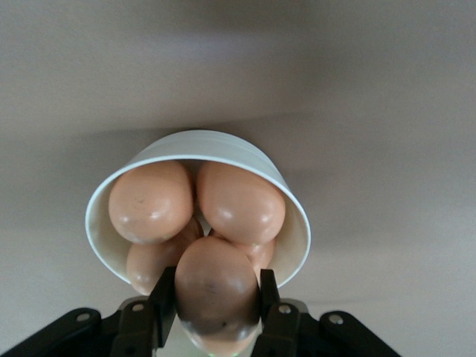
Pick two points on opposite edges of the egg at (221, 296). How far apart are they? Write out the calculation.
Physical span ≈ 3.9 cm
Edges: (176, 298), (258, 295)
Span in the image = √((258 - 176)² + (298 - 295)²) = 82 px
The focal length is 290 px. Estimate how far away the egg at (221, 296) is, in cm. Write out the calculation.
Distance from the camera = focal length · physical span / span in the image = 290 · 3.9 / 82 = 13.8 cm
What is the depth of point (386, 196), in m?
0.192
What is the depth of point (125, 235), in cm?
13.9
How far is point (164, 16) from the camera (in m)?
0.128
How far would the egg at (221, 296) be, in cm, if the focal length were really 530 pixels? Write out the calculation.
Distance from the camera = focal length · physical span / span in the image = 530 · 3.9 / 82 = 25.2 cm
